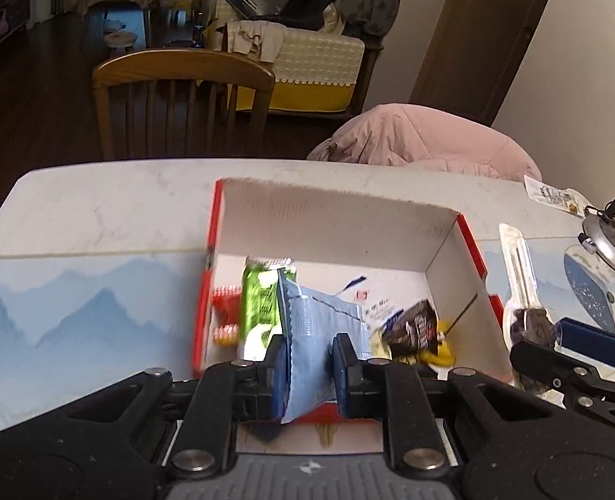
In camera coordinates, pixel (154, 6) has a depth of 291.8 centimetres.
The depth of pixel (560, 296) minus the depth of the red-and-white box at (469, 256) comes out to 14.0 centimetres.
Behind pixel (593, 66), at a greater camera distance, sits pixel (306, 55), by 98.1 centimetres.
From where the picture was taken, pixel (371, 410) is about 10.0 centimetres away.
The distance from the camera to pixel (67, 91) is 210.7 centimetres.
